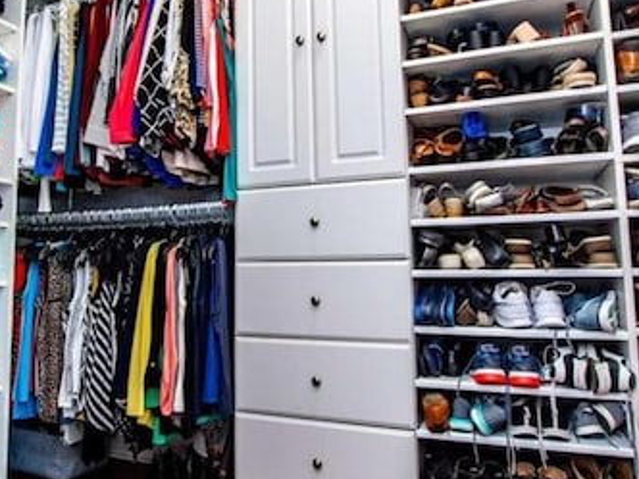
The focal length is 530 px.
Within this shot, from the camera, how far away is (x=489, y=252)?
1.67 m

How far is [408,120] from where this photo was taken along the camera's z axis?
1747 mm

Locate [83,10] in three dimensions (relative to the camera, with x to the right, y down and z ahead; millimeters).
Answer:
(-984, -954, 2060)

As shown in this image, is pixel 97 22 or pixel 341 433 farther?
pixel 97 22

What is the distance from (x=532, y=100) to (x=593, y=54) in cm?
26

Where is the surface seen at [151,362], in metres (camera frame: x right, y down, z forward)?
(-0.60, 0.43, 1.82)

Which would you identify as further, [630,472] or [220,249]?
[220,249]

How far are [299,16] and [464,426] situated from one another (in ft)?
4.69

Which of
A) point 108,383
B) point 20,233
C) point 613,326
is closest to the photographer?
point 613,326

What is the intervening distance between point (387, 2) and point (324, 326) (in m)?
1.07

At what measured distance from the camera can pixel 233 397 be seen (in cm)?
184

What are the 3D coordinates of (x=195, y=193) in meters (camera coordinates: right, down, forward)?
(-0.56, -0.21, 2.28)

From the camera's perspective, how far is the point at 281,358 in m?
1.76

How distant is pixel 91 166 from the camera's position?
2.00 m

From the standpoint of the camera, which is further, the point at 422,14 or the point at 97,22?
the point at 97,22

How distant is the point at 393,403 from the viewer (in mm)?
1639

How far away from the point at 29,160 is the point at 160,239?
2.08 ft

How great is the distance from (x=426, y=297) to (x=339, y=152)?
540mm

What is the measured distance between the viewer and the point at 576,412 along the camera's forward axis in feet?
5.35

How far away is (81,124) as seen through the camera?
197cm

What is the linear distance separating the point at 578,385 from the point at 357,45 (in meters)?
1.22

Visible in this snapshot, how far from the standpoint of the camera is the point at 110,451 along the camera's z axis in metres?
2.38

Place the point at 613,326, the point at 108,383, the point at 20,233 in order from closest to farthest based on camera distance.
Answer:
the point at 613,326 → the point at 108,383 → the point at 20,233
